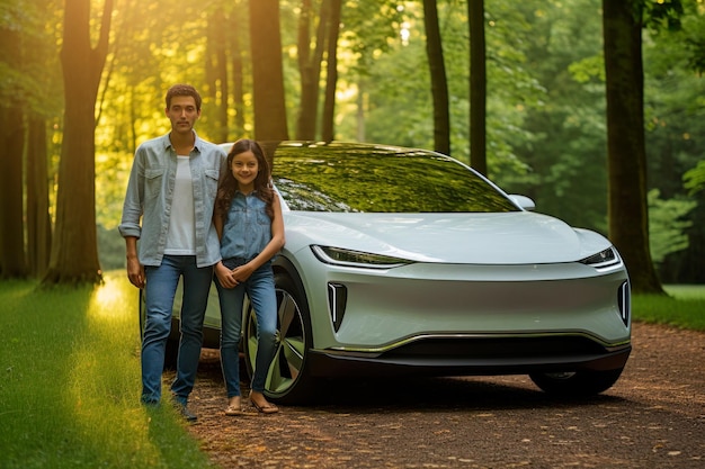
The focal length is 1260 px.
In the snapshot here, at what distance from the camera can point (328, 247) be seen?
7.35 metres

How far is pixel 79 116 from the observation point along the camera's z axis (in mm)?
19406

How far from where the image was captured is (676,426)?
686cm

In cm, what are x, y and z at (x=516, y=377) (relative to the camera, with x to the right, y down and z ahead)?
(127, 111, 975)

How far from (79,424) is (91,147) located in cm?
1375

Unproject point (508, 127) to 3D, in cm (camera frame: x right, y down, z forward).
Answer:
(468, -321, 3769)

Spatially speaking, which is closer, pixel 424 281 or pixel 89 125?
pixel 424 281

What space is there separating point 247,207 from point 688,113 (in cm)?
2190

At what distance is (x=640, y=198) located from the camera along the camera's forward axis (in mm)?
18719

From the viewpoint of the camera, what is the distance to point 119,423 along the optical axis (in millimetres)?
6230

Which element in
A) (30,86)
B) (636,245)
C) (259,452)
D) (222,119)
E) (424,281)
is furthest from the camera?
(222,119)

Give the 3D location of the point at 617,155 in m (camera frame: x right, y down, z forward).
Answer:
(3.98, -1.18, 18.86)

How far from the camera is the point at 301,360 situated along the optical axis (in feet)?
24.6

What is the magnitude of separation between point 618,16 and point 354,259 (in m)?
12.8

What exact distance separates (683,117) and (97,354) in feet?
156

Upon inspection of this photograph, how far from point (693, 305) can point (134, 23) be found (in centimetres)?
1608

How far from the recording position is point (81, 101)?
19.3 meters

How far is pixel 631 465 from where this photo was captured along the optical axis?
18.8 feet

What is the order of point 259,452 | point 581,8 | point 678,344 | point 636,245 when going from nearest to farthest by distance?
point 259,452 < point 678,344 < point 636,245 < point 581,8

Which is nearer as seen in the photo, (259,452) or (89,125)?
(259,452)

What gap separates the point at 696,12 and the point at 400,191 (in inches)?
653

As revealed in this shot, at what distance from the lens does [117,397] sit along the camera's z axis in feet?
24.0
